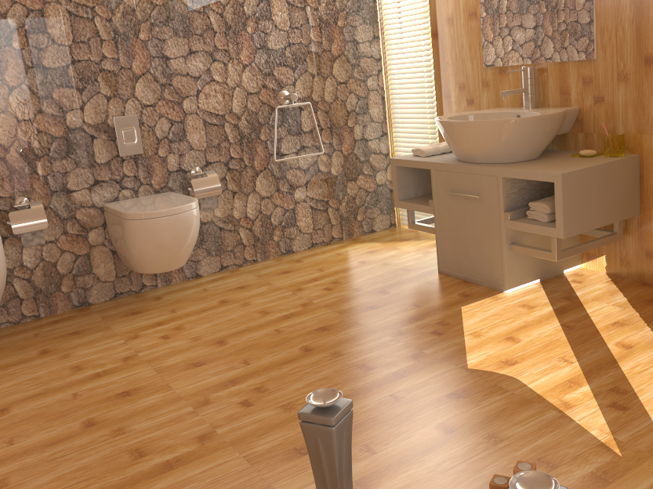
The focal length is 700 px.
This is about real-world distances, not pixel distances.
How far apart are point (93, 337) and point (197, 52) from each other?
5.13ft

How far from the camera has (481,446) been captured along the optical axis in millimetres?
1941

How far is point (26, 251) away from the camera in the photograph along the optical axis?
3.41m

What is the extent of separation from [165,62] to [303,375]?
1936mm

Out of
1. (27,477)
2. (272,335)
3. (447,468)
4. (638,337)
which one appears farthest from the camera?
(272,335)

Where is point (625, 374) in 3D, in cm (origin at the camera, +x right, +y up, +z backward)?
(97, -42, -224)

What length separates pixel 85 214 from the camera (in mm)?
3525

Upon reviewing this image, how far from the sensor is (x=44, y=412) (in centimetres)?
247

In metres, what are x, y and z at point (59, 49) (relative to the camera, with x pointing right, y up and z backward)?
(-1.27, 0.93, -3.34)

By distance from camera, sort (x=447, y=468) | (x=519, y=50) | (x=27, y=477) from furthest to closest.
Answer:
(x=519, y=50), (x=27, y=477), (x=447, y=468)

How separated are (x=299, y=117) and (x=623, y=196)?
190cm

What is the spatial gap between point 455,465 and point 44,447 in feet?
4.21

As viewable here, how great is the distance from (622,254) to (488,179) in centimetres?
72

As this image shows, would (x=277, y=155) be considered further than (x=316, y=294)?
Yes

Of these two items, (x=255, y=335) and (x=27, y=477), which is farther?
(x=255, y=335)

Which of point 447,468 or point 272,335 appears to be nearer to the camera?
point 447,468

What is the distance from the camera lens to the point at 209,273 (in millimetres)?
3923

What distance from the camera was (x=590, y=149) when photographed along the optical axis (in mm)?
3146

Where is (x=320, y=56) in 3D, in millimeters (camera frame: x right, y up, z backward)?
(-37, 1109, -4062)

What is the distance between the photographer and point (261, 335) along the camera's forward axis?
2.96 meters

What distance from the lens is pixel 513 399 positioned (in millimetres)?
2176

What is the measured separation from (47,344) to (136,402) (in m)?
0.89

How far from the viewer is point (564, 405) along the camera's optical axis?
2101 mm
